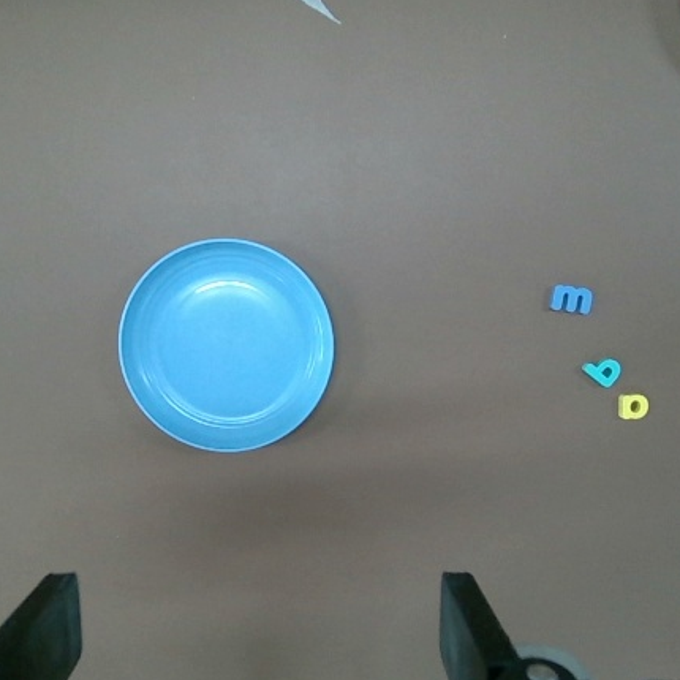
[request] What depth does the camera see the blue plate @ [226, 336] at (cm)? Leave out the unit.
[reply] 58.2
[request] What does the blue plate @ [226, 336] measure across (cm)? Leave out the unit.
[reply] 19.6
